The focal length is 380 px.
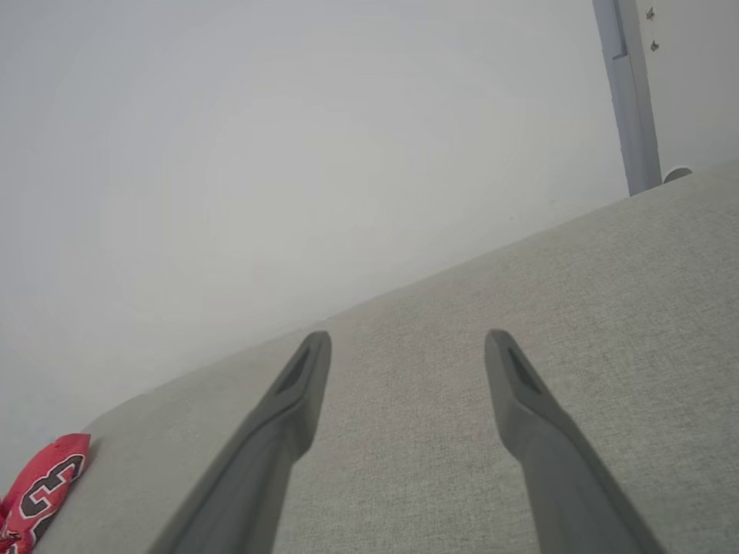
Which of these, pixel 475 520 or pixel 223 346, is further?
pixel 223 346

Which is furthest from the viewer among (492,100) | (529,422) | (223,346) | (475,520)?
(223,346)

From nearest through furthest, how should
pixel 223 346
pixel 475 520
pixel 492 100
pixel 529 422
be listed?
pixel 529 422
pixel 475 520
pixel 492 100
pixel 223 346

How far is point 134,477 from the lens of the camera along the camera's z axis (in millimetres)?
432

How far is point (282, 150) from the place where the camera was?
0.538m

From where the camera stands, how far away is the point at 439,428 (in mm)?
249

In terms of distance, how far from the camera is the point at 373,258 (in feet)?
2.012

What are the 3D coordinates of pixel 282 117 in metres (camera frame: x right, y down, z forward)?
(-0.117, -0.215, 0.515)

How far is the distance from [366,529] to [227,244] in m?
0.492

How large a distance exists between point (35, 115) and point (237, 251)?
1.051 ft

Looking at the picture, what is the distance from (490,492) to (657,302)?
16.4 cm

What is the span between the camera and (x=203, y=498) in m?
0.060

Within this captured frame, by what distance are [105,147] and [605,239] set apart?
639mm

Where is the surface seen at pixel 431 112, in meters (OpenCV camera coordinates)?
(0.083, -0.220, 0.498)

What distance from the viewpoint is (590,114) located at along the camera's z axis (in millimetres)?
480

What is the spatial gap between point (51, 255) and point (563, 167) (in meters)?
0.821

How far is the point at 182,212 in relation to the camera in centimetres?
59.4

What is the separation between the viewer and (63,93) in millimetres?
508

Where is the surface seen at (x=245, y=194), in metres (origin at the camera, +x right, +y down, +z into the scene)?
(-0.182, -0.123, 0.573)

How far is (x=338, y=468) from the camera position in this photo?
270 mm

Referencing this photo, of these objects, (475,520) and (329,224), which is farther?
(329,224)

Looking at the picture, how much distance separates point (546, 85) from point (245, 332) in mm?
619
